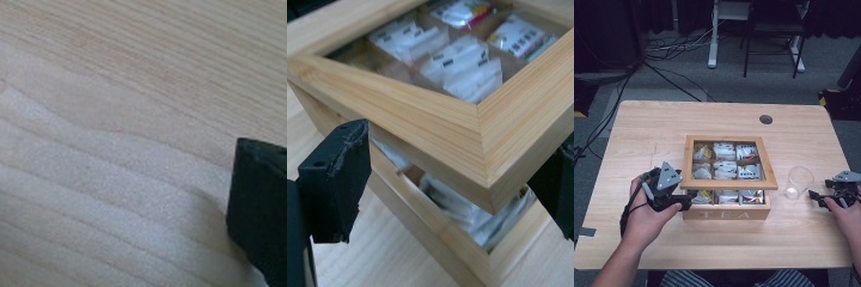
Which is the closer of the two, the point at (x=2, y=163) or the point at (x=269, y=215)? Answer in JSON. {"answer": "point at (x=269, y=215)"}
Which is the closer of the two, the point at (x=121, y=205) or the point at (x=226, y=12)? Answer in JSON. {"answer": "point at (x=121, y=205)"}
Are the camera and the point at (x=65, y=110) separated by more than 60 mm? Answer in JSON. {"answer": true}
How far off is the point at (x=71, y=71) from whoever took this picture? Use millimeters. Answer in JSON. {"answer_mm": 127}
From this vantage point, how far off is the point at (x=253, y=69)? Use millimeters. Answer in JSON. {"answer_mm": 140}
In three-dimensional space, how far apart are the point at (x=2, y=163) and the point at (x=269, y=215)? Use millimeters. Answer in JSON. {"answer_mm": 66}
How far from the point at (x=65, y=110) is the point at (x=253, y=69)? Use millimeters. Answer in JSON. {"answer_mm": 61}
